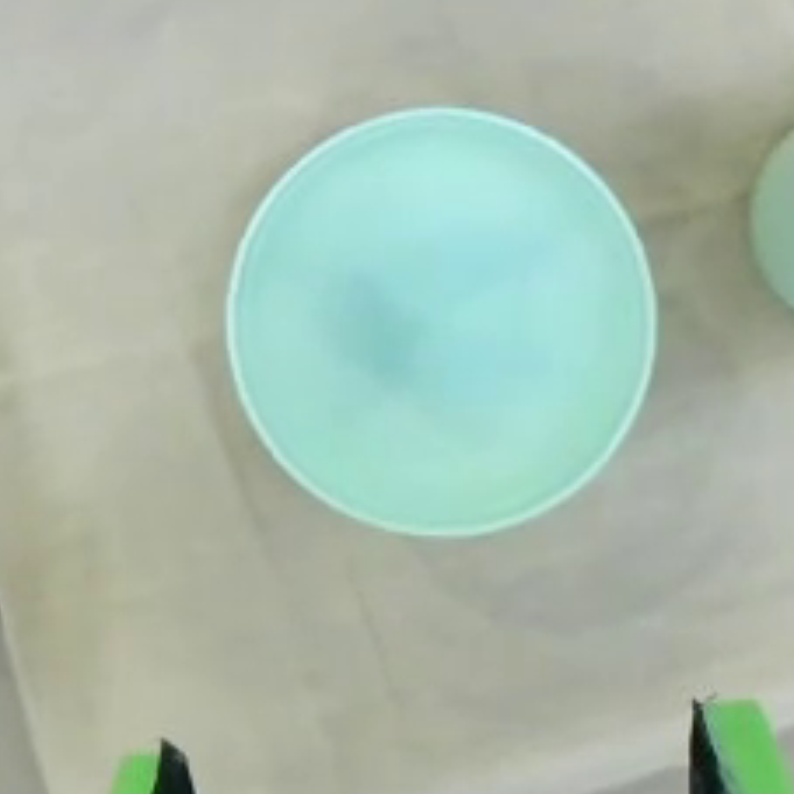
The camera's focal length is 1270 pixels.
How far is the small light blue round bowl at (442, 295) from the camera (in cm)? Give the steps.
True size ≈ 12.3 cm
Opposite edges: (442, 110), (442, 536)
Apparent size = 536 - 110 = 426 px
Depth = focal length · true size / apparent size = 1270 · 12.3 / 426 = 36.7 cm
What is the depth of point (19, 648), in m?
0.409
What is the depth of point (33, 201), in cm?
39.4
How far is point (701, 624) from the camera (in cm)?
41.9
